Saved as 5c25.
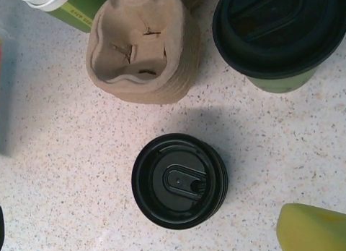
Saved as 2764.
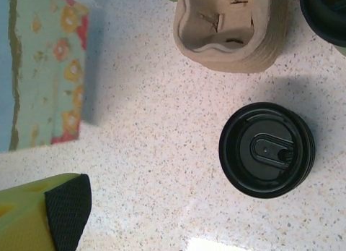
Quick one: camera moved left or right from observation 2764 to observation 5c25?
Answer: right
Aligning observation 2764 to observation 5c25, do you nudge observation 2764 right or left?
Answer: left
